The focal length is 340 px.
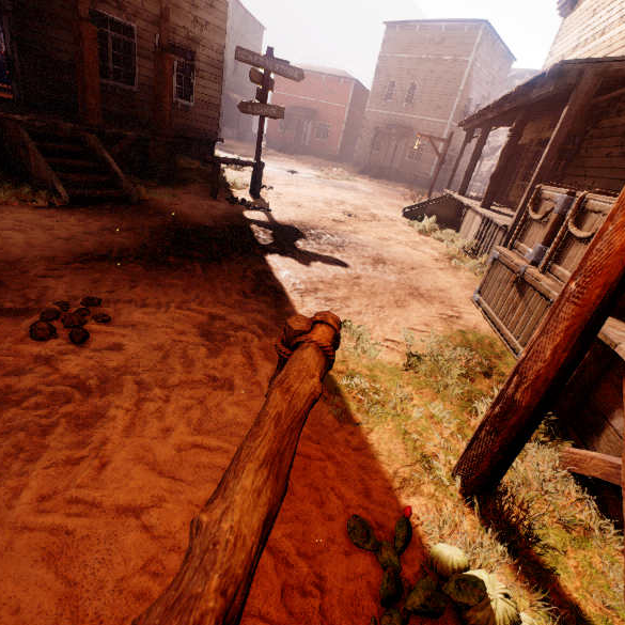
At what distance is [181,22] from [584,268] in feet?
42.7

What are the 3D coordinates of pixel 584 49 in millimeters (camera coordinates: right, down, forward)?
(8186, -7892, 10385)

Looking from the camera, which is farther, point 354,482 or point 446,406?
point 446,406

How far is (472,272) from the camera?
272 inches

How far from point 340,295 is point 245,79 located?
41.0 meters

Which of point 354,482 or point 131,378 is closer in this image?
point 354,482

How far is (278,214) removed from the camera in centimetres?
802

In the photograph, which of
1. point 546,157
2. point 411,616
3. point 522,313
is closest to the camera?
point 411,616

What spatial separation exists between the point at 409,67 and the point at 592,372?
32.5 meters

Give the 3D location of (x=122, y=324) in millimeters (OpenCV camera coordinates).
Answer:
(-1607, 99, 2885)

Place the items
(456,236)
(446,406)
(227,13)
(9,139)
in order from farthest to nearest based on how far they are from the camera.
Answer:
(227,13) > (456,236) > (9,139) > (446,406)

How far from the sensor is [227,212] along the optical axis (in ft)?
23.4

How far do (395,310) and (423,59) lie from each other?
100 ft

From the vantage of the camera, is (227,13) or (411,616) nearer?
(411,616)

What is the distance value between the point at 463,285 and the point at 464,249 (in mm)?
2845

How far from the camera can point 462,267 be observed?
715cm

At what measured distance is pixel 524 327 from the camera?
3883 mm

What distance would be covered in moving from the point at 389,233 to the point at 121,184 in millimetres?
6095

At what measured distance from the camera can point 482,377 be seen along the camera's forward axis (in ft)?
10.9

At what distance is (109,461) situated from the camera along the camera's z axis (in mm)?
1770

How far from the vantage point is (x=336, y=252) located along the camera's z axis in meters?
6.19

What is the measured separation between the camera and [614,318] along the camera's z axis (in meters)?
2.51

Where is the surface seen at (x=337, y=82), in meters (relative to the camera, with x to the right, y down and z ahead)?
(2.23, -20.72, 31.06)
